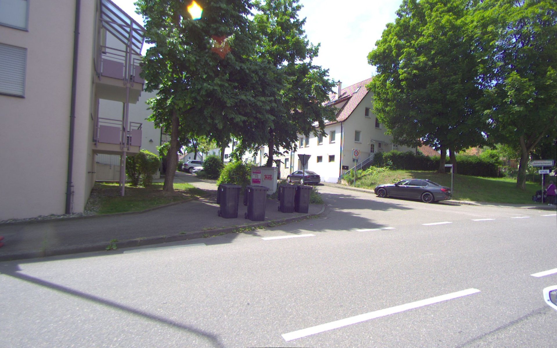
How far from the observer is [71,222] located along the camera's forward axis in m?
7.11

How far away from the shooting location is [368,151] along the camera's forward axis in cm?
3242

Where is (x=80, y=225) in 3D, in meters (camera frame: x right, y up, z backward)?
(-4.73, -1.13, -6.76)

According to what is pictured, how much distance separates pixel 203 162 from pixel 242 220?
19.4 metres

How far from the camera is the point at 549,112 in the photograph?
18.6 m

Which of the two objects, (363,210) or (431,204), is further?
(431,204)

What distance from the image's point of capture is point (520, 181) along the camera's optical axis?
94.3 feet

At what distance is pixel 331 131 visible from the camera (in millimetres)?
32466

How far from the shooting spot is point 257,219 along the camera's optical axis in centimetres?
843

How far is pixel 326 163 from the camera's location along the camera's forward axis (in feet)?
106

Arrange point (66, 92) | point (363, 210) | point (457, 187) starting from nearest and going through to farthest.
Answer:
point (66, 92), point (363, 210), point (457, 187)

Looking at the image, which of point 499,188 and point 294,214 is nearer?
point 294,214

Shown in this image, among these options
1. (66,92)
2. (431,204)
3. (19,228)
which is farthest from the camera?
(431,204)

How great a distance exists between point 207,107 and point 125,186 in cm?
651

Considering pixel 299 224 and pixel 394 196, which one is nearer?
pixel 299 224

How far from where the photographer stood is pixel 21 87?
26.5 feet

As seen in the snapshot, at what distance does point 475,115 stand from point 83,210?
78.8ft

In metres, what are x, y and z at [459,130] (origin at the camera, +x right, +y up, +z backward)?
(15.13, 3.73, -24.13)

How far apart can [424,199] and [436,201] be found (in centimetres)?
68

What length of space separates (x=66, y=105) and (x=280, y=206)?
758cm

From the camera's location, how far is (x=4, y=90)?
7911 millimetres

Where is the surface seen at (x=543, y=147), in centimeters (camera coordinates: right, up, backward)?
(2559, 265, -2784)

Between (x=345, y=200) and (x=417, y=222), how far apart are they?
6475 mm
